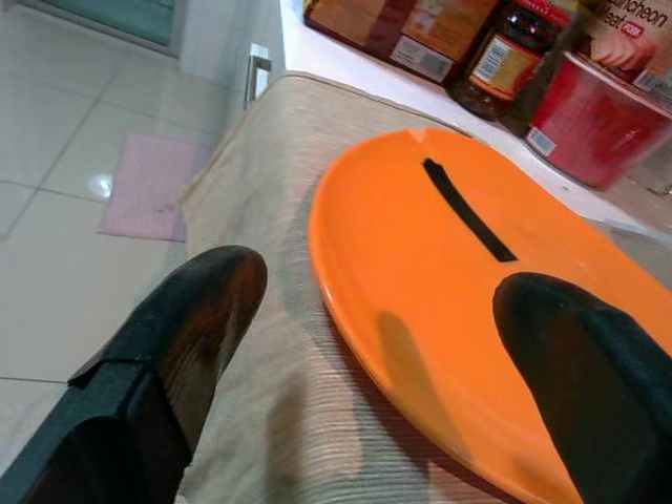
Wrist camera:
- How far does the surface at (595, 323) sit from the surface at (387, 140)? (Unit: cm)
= 20.5
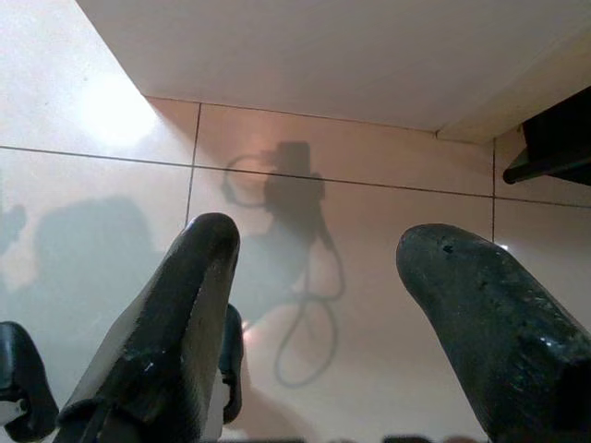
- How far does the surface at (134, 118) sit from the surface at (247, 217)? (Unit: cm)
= 26.6
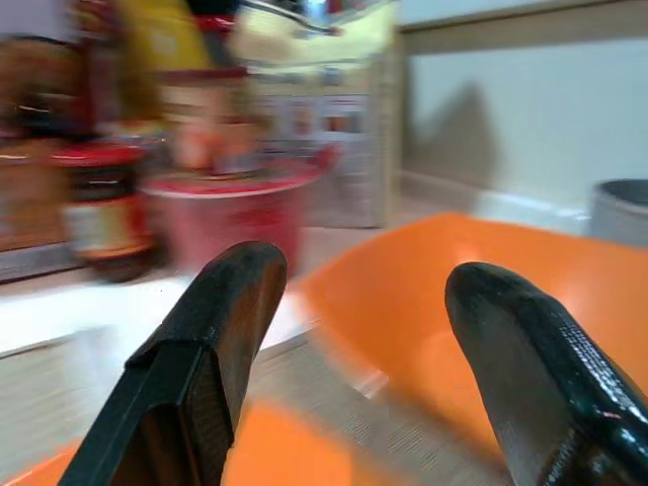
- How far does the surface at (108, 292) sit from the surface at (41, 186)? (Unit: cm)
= 10.6
